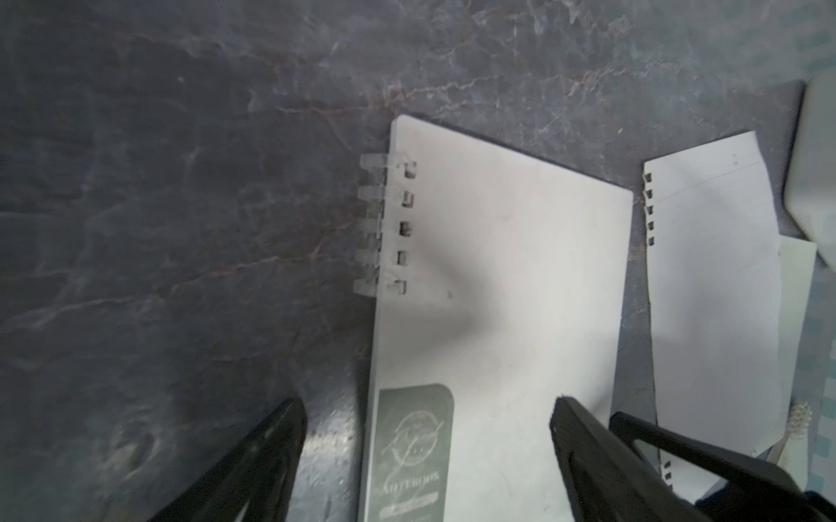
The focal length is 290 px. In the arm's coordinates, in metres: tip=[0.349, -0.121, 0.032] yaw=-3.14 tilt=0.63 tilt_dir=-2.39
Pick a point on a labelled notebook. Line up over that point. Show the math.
Labelled notebook: at (494, 251)
Going straight down, the gripper lands at: (396, 389)
Gap right in the picture: about 0.047 m
Gap up in the picture: about 0.049 m
Picture right, in the arm's axes = (cos(yaw), sin(yaw)) = (cos(-3.14), sin(-3.14)) = (-1.000, -0.002)
Picture up, in the arm's axes = (-sin(yaw), cos(yaw)) = (0.002, -1.000)
Move = gap right * picture right + gap up * picture up = 0.047 * (-1.000, -0.002) + 0.049 * (0.002, -1.000) = (-0.047, -0.049) m
Target = tip + move = (0.349, -0.121) + (-0.047, -0.049) = (0.302, -0.170) m
Distance to move = sqrt((-0.047)^2 + (-0.049)^2) = 0.068 m
Lined up already (within 0.02 m)? 0.068 >= 0.02, so no
